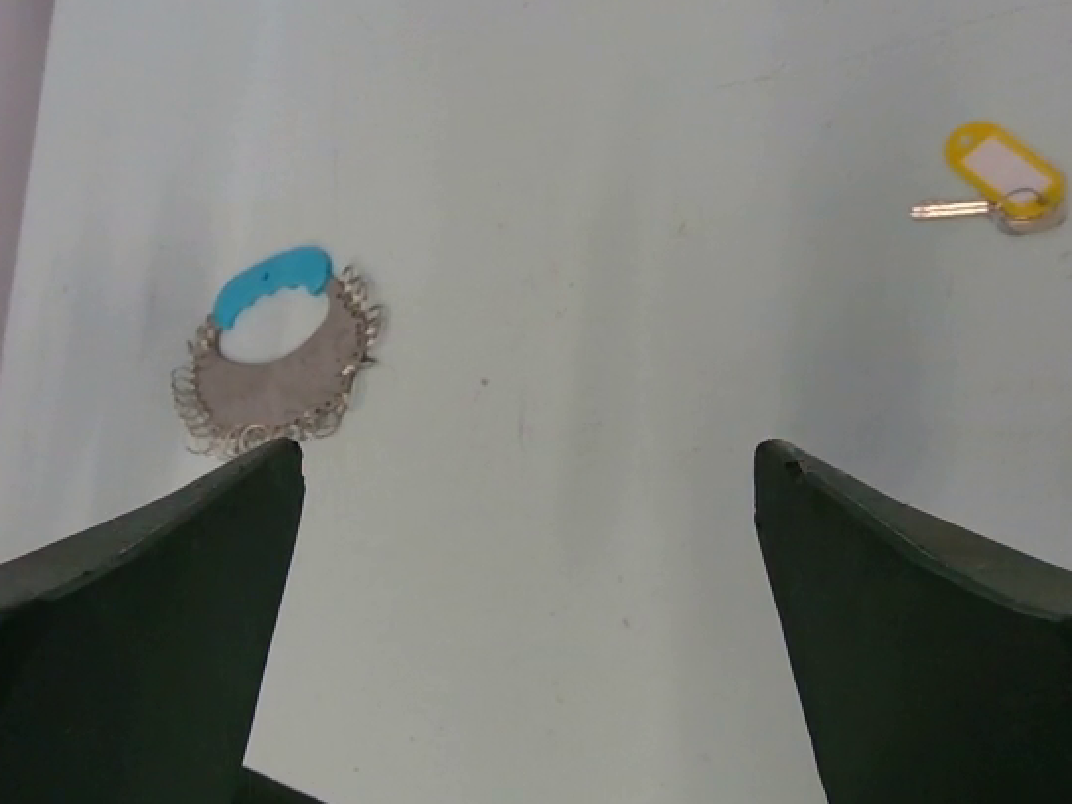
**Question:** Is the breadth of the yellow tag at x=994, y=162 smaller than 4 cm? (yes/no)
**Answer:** yes

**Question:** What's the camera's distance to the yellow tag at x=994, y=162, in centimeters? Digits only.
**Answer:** 30.4

